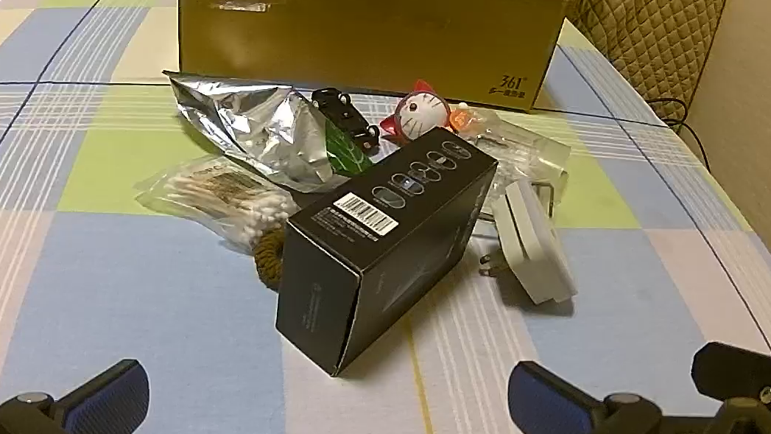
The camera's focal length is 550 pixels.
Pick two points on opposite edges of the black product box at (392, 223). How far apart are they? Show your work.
True span ≈ 14.6 cm
Edge pixels: (278, 331), (474, 146)
Span in the image = √((474 − 278)² + (331 − 146)²) = 270 px
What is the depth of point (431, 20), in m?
0.43
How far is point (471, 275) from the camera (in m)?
0.34
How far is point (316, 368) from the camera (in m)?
0.28
